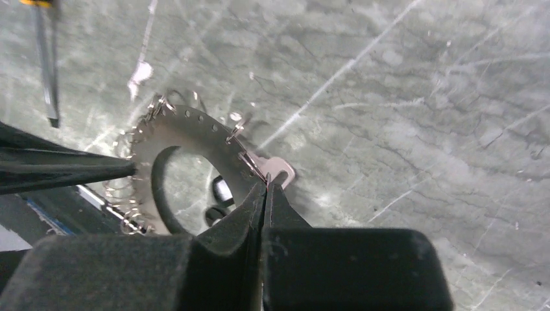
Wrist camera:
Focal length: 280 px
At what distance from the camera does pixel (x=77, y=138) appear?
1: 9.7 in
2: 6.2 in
1
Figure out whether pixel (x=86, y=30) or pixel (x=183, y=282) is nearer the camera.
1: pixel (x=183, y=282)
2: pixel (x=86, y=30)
1
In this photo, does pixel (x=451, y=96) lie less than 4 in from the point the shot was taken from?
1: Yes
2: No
2
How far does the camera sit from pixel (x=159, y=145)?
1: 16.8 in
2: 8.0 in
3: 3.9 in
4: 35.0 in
2
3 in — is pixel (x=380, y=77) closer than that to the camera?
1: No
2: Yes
1
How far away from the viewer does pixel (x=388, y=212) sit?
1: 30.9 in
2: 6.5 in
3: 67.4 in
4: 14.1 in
2
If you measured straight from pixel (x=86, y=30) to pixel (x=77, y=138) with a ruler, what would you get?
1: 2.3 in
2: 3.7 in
2
